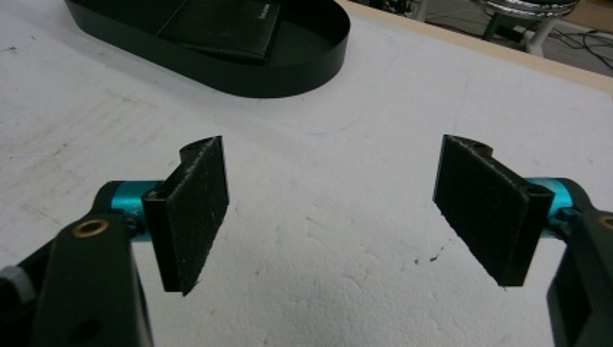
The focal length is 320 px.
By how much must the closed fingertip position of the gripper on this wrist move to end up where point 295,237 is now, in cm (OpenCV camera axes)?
(-1.5, 3.0, 6.5)

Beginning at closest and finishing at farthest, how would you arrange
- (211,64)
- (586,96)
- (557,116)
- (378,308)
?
(378,308), (211,64), (557,116), (586,96)

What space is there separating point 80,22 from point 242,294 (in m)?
0.299

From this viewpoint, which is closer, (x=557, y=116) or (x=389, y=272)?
(x=389, y=272)

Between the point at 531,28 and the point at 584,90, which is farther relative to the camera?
the point at 531,28

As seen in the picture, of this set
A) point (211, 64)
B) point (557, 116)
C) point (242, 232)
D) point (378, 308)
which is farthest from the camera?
point (557, 116)

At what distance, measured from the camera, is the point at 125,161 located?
0.668 ft

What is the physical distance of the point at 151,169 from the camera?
0.658ft

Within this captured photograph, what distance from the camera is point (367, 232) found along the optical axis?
183 mm

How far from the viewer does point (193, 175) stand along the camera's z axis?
8.6 centimetres

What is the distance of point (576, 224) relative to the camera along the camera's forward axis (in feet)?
0.236

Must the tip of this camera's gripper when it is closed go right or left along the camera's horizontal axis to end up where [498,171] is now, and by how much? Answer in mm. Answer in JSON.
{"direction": "right", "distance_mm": 42}

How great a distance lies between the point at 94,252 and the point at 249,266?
0.361 ft

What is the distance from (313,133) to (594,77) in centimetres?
30.2

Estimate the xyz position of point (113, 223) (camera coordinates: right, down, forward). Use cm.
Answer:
(-4.3, 1.1, 7.0)

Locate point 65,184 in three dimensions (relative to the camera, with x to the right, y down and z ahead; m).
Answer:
(-0.146, 0.007, 0.190)

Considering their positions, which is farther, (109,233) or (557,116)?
(557,116)

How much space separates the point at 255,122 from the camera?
0.772ft

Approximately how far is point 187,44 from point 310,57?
10.9 centimetres

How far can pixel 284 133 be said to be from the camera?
22.9 cm

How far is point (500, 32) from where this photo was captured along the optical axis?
1734mm

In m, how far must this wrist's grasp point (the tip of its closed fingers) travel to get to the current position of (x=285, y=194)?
0.086

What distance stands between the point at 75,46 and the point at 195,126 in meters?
0.161

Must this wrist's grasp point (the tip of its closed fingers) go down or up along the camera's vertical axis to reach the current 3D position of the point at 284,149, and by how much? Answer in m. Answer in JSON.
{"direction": "up", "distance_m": 0.023}

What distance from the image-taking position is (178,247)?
7.7cm

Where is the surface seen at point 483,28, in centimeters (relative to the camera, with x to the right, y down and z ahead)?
(99.8, -81.5, 175.4)

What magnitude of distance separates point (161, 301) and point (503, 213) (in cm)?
15.0
